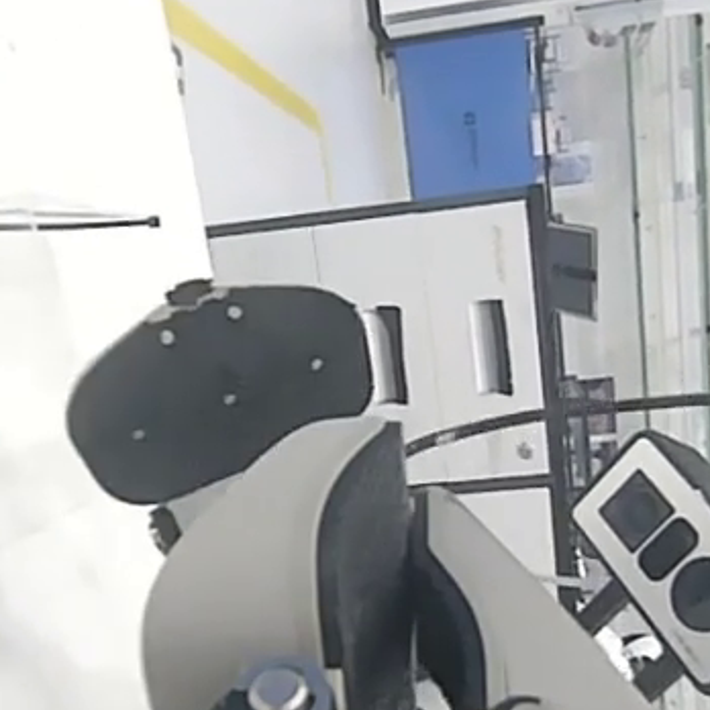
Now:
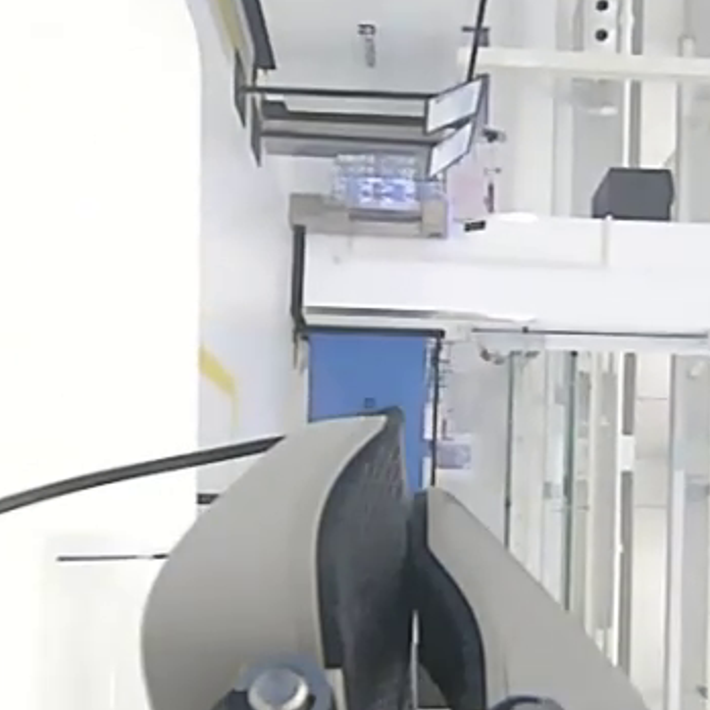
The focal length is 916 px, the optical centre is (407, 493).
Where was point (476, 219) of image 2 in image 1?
out of view
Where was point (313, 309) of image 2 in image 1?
[393, 17]
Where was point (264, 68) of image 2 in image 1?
out of view
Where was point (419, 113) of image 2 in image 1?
out of view
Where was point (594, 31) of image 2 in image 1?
out of view
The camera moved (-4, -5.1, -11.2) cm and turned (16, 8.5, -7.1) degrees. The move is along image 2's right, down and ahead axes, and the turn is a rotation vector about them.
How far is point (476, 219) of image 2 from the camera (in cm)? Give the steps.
Same point in image 1: out of view, so can't triangulate
Depth by eye ≈ 427.3 cm
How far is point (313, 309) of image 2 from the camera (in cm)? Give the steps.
Same point in image 1: (393, 17)
Lens distortion: small
Corrected for the turn = (393, 17) rotated by (-16, -8.5, 7.1) degrees = (302, 298)
Disparity in x = 302 − 313 = -11 px
Pixels from centre = 302 − 407 = -105 px
Depth = (focal length × move right − pixels from centre × move ahead) / disparity = (916 × (-4) − (-105) × (-11.2)) / (-11) = (-3664 − 1176) / (-11) = -4840 / (-11) = 440.0 cm
